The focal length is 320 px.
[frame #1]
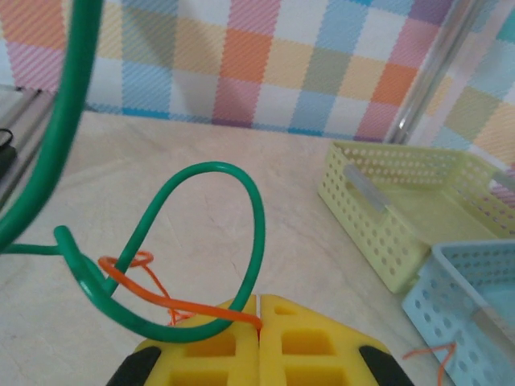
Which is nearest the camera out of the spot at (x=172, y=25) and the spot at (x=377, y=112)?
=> It's the spot at (x=172, y=25).
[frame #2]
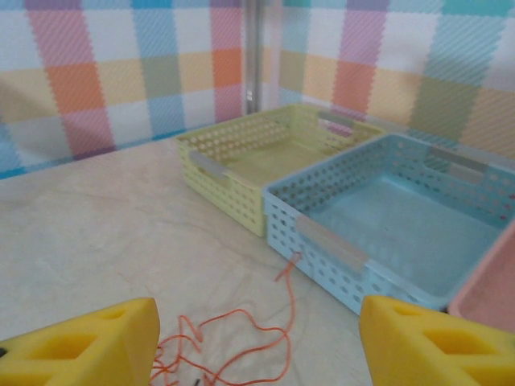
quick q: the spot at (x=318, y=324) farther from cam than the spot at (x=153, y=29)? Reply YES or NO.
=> NO
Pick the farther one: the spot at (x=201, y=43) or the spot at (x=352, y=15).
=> Farther: the spot at (x=201, y=43)
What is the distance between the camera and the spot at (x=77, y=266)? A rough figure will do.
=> It's about 0.37 m away.
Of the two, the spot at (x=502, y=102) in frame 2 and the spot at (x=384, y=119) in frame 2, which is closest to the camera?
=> Pretty sure it's the spot at (x=502, y=102) in frame 2.
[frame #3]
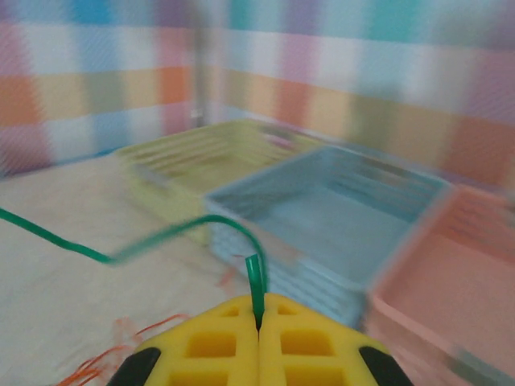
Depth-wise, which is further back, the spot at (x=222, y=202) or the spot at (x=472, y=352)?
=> The spot at (x=222, y=202) lies farther out.
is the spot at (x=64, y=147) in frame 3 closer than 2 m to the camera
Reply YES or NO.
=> YES
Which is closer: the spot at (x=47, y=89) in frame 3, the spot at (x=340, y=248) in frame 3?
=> the spot at (x=340, y=248) in frame 3
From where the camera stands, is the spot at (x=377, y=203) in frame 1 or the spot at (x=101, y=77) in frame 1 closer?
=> The spot at (x=377, y=203) in frame 1, by the look of it.
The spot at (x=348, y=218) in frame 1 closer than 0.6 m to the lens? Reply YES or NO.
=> YES
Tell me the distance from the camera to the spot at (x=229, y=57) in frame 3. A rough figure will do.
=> I'd say 0.75 m.
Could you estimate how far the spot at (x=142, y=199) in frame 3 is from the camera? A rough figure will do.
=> Somewhere near 0.48 m.
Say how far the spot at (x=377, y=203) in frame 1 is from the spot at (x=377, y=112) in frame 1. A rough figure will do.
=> My estimate is 0.48 m.
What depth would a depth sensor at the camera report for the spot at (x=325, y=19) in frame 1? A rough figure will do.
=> I'd estimate 0.59 m.
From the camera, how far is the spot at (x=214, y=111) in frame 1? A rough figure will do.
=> It's about 0.65 m away.
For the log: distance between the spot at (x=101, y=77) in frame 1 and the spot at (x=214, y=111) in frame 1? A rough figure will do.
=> Approximately 0.22 m.
